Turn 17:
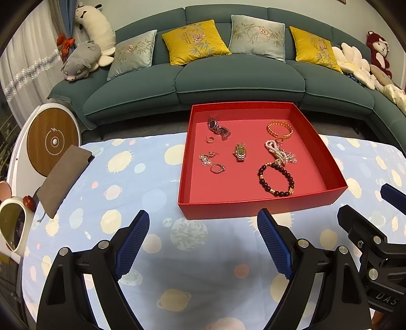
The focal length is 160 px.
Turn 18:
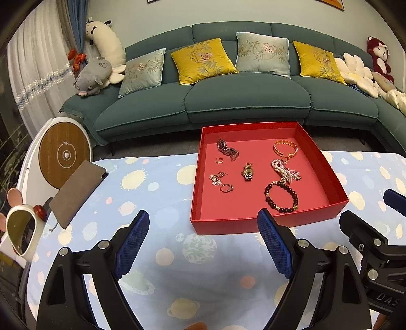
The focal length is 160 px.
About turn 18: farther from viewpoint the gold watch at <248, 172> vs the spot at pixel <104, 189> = spot at pixel <104, 189>
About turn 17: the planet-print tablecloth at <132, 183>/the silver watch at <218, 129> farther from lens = silver watch
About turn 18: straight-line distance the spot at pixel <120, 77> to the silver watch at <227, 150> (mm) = 1302
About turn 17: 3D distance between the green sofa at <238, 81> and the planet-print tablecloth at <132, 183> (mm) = 670
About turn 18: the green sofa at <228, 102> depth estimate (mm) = 729
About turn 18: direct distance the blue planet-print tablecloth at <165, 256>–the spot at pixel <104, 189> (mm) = 242
